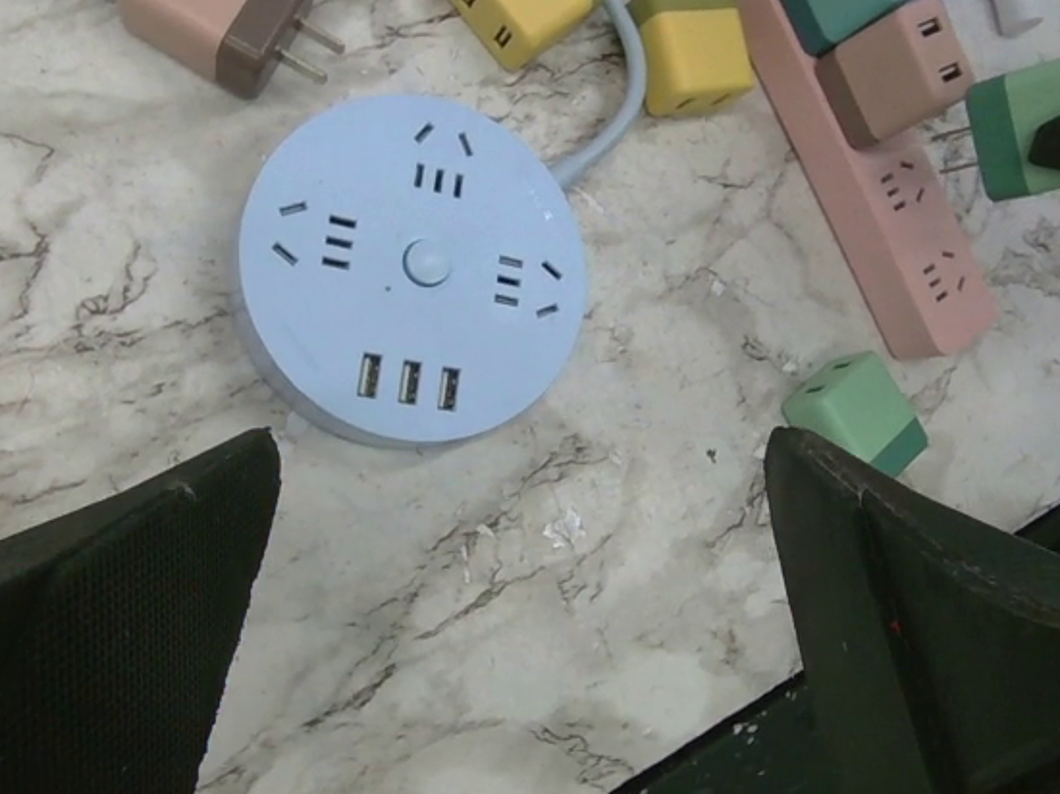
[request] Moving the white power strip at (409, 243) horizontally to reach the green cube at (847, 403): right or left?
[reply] right
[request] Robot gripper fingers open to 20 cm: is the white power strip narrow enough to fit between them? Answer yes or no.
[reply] yes
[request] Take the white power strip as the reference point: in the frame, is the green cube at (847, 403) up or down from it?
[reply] down
